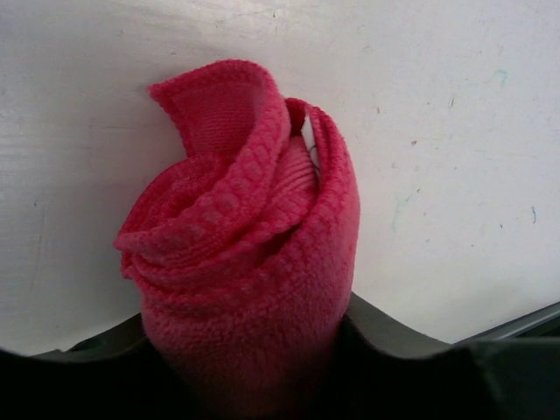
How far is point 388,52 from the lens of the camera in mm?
143

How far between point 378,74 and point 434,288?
172 millimetres

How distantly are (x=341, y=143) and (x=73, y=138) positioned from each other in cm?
8.1

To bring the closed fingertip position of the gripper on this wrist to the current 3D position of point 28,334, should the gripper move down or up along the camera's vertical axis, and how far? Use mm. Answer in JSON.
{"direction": "down", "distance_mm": 20}

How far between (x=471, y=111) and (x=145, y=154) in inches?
6.63

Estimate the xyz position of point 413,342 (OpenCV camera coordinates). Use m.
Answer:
(0.025, 0.026, 0.068)

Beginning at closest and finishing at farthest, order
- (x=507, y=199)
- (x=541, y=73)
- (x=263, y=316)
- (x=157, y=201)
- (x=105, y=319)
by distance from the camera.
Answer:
(x=263, y=316), (x=157, y=201), (x=105, y=319), (x=541, y=73), (x=507, y=199)

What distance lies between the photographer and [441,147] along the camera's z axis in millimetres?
186

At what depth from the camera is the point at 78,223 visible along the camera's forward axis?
11.4 centimetres

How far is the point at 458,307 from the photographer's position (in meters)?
0.29

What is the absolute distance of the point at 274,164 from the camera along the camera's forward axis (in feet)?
0.26

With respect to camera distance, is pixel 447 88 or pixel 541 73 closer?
pixel 447 88

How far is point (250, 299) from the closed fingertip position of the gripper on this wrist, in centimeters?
8.0

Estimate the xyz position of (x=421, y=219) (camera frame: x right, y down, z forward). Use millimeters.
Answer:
(82, 4, 206)

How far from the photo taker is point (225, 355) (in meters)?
0.07

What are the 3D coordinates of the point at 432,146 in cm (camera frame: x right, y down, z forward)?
(7.9, -3.6, 18.3)

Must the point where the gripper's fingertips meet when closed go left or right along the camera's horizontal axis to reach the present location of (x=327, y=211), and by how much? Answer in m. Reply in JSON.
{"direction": "right", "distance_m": 0.017}

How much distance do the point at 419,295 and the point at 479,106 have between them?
0.438 ft

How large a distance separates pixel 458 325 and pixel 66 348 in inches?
11.81

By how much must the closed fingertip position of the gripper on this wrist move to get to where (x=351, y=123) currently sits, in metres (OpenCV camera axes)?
(0.037, -0.064, 0.002)

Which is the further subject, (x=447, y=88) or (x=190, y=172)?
(x=447, y=88)

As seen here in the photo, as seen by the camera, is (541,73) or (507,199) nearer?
(541,73)

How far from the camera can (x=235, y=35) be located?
0.11 metres

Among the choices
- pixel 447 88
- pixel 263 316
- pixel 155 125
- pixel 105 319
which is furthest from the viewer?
pixel 447 88

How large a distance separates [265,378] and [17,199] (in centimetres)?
9.2

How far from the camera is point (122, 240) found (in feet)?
0.26

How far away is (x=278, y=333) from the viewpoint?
7.2 cm
